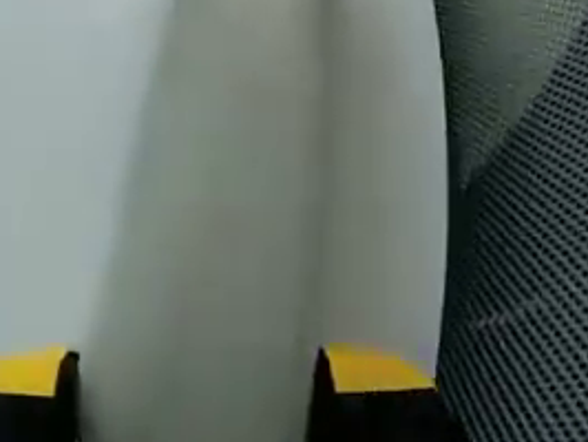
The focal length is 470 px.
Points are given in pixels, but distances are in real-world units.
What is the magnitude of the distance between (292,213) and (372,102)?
70mm

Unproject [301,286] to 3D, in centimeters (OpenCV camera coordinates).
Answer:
(0.2, 1.7, 12.1)

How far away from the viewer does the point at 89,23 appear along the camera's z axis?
16.2cm

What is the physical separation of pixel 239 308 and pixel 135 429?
3.9 centimetres

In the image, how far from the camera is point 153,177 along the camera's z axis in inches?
4.75

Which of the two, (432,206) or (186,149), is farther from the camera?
(432,206)

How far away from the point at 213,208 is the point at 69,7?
0.120 meters

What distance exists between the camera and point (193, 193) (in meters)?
0.117

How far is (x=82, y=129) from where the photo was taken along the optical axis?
14.8 cm

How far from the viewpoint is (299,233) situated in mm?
125

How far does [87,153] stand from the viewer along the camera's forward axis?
146mm

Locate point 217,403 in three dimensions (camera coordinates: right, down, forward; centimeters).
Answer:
(-1.6, 4.3, 10.2)

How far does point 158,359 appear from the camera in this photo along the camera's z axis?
10.3 cm

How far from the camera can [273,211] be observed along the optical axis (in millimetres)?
122

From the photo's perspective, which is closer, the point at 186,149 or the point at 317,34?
the point at 186,149

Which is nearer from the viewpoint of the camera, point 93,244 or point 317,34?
point 93,244

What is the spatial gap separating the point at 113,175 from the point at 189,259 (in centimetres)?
5.3

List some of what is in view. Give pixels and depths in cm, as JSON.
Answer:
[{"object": "long white plastic cutlery case", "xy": [233, 175], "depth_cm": 12.1}]
